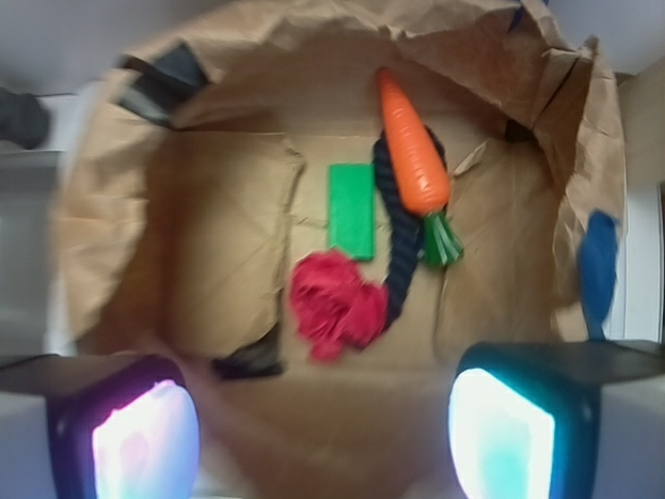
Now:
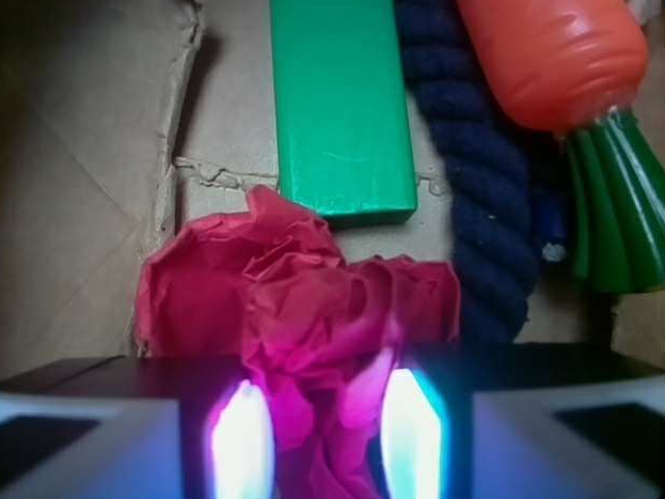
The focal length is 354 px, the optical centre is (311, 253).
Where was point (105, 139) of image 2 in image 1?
[257, 202]
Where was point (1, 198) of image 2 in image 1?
[207, 223]
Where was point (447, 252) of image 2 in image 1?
[389, 251]
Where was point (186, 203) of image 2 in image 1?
[290, 230]
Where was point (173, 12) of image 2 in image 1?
[288, 156]
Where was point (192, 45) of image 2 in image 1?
[295, 170]
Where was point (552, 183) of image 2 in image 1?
[423, 230]
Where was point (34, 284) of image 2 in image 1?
[224, 260]
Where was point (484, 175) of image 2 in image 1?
[399, 227]
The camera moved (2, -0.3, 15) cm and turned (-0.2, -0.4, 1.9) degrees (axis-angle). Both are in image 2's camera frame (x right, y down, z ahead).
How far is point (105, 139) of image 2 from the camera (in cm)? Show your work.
Same point in image 1: (257, 202)
Lens distortion: too large to triangulate
Estimated depth ~ 9.5 cm
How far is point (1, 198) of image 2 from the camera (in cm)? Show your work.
Same point in image 1: (207, 223)
Lens distortion: too large to triangulate
Estimated depth ~ 9.8 cm
